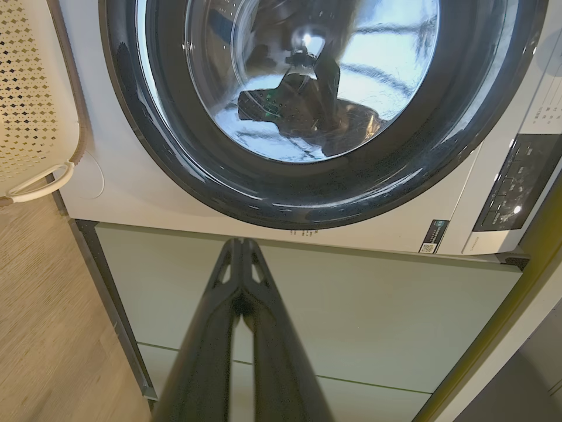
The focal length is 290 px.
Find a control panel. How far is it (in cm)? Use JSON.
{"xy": [521, 181], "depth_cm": 36.1}
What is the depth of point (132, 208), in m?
0.521
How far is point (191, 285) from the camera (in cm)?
60.0
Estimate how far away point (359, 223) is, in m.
0.433
